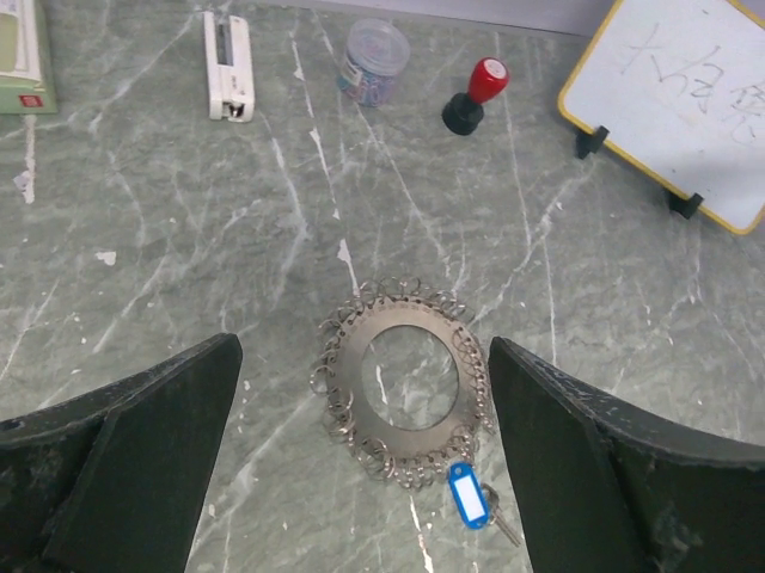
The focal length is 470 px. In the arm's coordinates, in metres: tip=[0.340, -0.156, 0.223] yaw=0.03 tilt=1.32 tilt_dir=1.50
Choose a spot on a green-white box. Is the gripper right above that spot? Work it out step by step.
Green-white box: pixel (28, 92)
Going straight down, the gripper lands at: (281, 433)
Gap right in the image ≈ -0.208 m
Gap up in the image ≈ 0.218 m
Image right, in the arm's axes = (cos(yaw), sin(yaw)) = (cos(0.03), sin(0.03)) = (1.000, 0.030)
Image up, in the arm's axes = (-sin(yaw), cos(yaw)) = (-0.030, 1.000)
Move = gap right × image right + gap up × image up = -0.208 × (1.000, 0.030) + 0.218 × (-0.030, 1.000) = (-0.215, 0.212) m
Target = tip + move = (0.340, -0.156) + (-0.215, 0.212) = (0.125, 0.056) m
Distance to move = √((-0.215)² + 0.212²) = 0.302 m
Lined up (within 0.02 m)? 0.302 ≥ 0.02, so no
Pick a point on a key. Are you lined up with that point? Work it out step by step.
Key: pixel (493, 498)
Going straight down, the gripper lands at: (281, 433)
Gap right in the image ≈ 0.170 m
Gap up in the image ≈ -0.040 m
Image right, in the arm's axes = (cos(yaw), sin(yaw)) = (cos(0.03), sin(0.03)) = (1.000, 0.030)
Image up, in the arm's axes = (-sin(yaw), cos(yaw)) = (-0.030, 1.000)
Move = gap right × image right + gap up × image up = 0.170 × (1.000, 0.030) + (-0.040) × (-0.030, 1.000) = (0.171, -0.035) m
Target = tip + move = (0.340, -0.156) + (0.171, -0.035) = (0.511, -0.191) m
Distance to move = √(0.171² + (-0.035)²) = 0.175 m
Lined up (within 0.02 m)? 0.175 ≥ 0.02, so no
